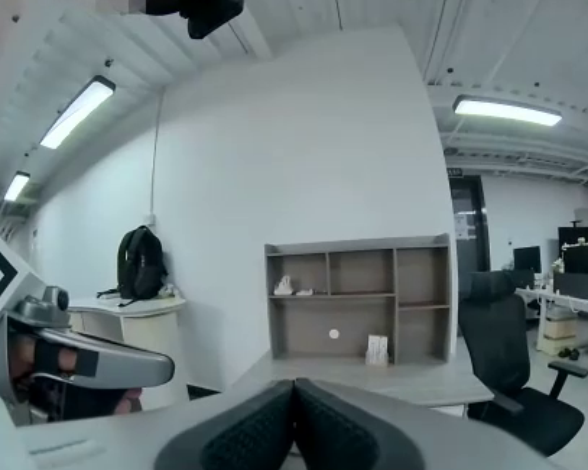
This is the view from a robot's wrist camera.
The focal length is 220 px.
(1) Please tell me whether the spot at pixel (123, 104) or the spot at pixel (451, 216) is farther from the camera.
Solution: The spot at pixel (123, 104) is deeper.
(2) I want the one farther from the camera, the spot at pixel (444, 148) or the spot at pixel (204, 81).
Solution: The spot at pixel (444, 148), it's more distant.
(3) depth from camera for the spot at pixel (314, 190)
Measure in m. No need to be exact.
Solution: That's 1.2 m.
